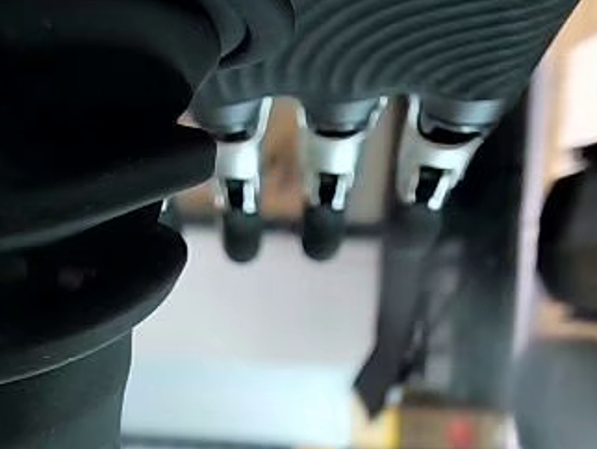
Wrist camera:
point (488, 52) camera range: 0.094 m
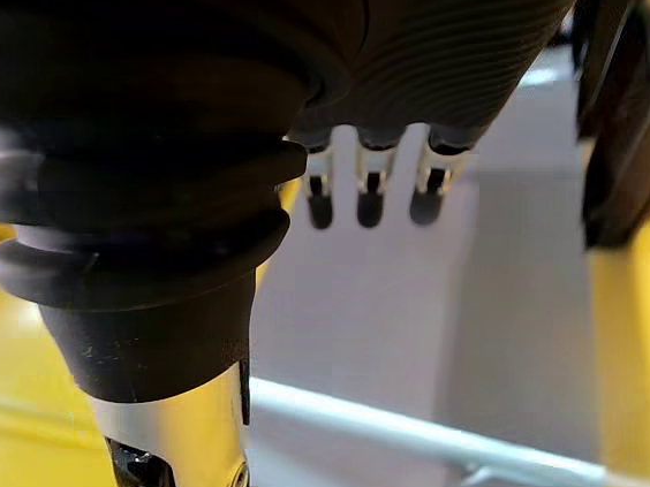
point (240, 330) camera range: 0.074 m
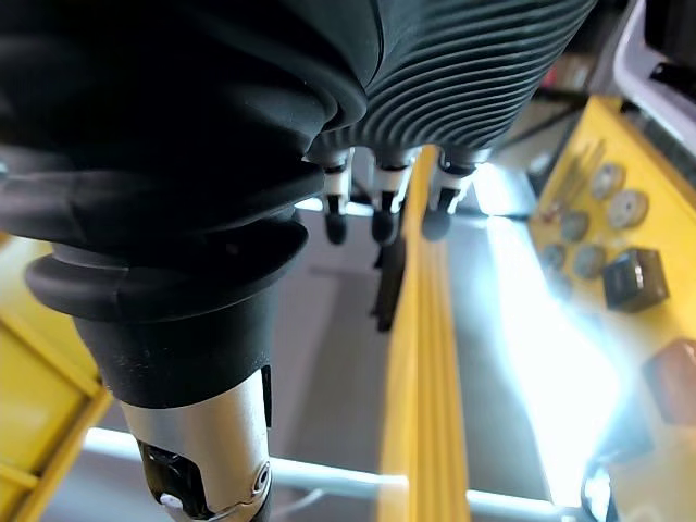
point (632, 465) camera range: 0.605 m
